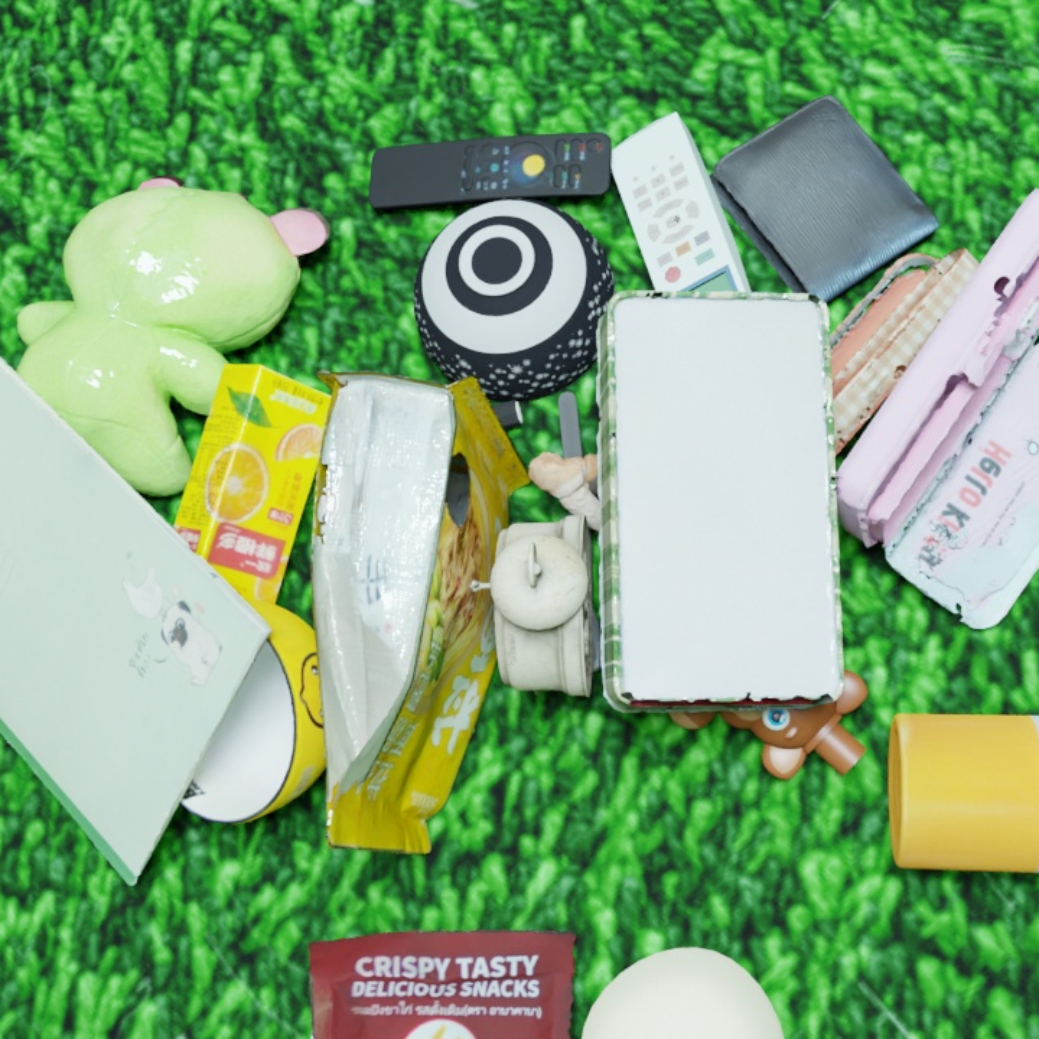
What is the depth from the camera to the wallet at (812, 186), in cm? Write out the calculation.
Edges: (763, 132), (874, 272)
Physical span across the line of sight ≈ 10.4 cm
Span in the image = √((874 - 763)² + (272 - 132)²) = 179 px
Focal length ≈ 1320 px
Distance from the camera = focal length × physical span / span in the image = 1320 × 10.4 / 179 = 76.7 cm
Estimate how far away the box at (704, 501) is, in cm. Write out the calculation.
Edges: (715, 292), (723, 708)
Physical span across the line of sight ≈ 20.4 cm
Span in the image = √((723 - 715)² + (708 - 292)²) = 416 px
Distance from the camera = focal length × physical span / span in the image = 1320 × 20.4 / 416 = 64.7 cm
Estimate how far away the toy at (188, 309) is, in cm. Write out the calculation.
Edges: (305, 208), (141, 493)
Physical span across the line of sight ≈ 19.3 cm
Span in the image = √((305 - 141)² + (493 - 208)²) = 329 px
Distance from the camera = focal length × physical span / span in the image = 1320 × 19.3 / 329 = 77.4 cm
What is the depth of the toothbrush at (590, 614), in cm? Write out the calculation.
Edges: (566, 390), (596, 670)
Physical span across the line of sight ≈ 15.9 cm
Span in the image = √((596 - 566)² + (670 - 390)²) = 282 px
Distance from the camera = focal length × physical span / span in the image = 1320 × 15.9 / 282 = 74.4 cm
